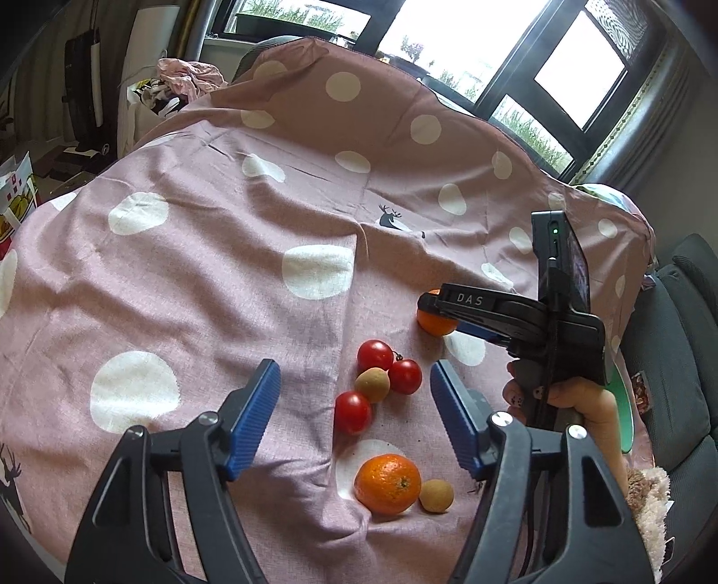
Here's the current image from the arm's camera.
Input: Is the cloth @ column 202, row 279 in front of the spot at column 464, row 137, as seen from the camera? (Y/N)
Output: Y
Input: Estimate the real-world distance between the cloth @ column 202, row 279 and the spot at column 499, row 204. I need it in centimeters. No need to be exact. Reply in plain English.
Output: Somewhere around 58 centimetres.
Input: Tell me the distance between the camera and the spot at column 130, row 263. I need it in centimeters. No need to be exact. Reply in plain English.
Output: 17 centimetres, roughly.
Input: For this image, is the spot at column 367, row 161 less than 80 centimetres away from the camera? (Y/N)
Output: Y
